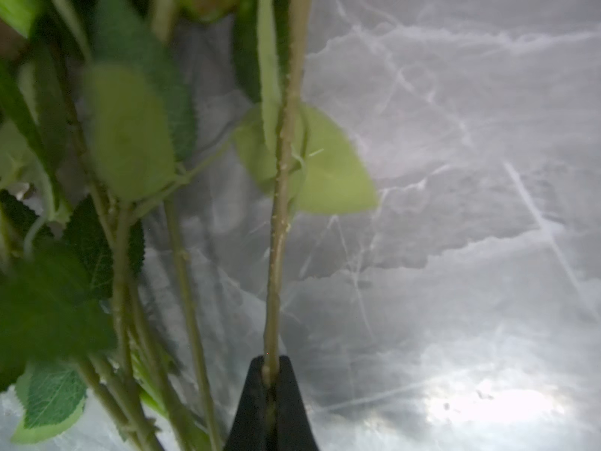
In camera coordinates, the spot at [321, 249] has a depth of 0.099 m.
The distance between the lens and the spot at [405, 258] is 0.093 m.
Taking depth into account, the spot at [405, 258] and the spot at [222, 372] are 0.089 m apart.
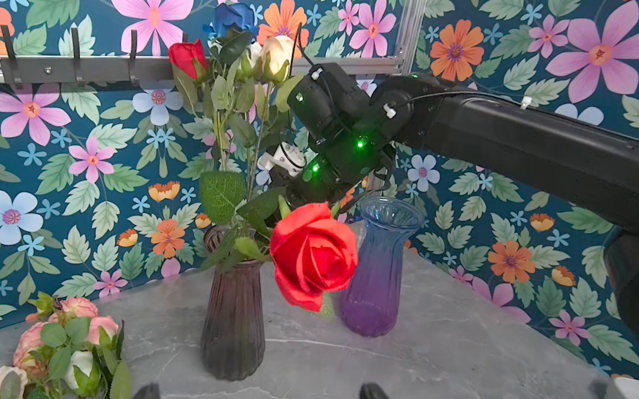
In camera coordinates, the spot at [427, 303] has a depth of 0.765 m.
The distance between the lens and the spot at [76, 264] is 0.563 m.
Taking depth into account, the spot at [556, 180] and the spot at [191, 356] are 0.520 m apart.
